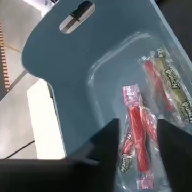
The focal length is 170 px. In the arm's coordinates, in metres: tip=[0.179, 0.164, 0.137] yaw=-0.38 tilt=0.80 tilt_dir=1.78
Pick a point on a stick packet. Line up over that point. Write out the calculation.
Stick packet: at (134, 139)
Spot straight below the gripper: (183, 138)
Error right in the image ≈ -0.062 m
Error up in the image ≈ 0.000 m
Image right, in the arm's axes = (cos(yaw), sin(yaw)) = (cos(-0.38), sin(-0.38)) = (0.929, -0.371)
Image up, in the arm's axes = (-sin(yaw), cos(yaw)) = (0.371, 0.929)
Move = error right · image right + error up · image up = -0.062 · (0.929, -0.371) + 0.000 · (0.371, 0.929) = (-0.058, 0.023) m
Target = tip + move = (0.179, 0.164) + (-0.058, 0.023) = (0.121, 0.187) m
Length of the move = √((-0.058)² + 0.023²) = 0.062 m
Already lined up (within 0.02 m)? 0.062 ≥ 0.02, so no
